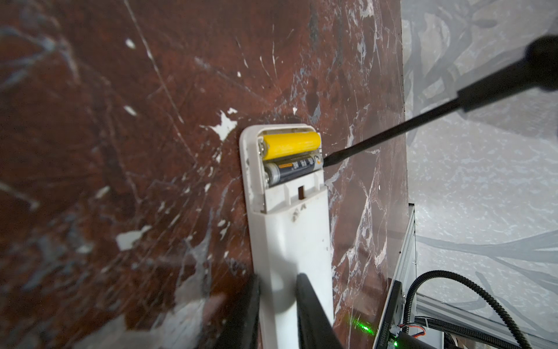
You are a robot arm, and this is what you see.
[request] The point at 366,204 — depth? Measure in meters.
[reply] Roughly 0.226 m
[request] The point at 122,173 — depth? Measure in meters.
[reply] Roughly 0.058 m
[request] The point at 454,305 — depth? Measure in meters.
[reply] Roughly 0.529 m
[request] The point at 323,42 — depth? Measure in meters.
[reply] Roughly 0.144 m
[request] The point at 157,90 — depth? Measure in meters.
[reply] Roughly 0.065 m
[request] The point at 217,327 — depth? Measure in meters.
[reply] Roughly 0.084 m
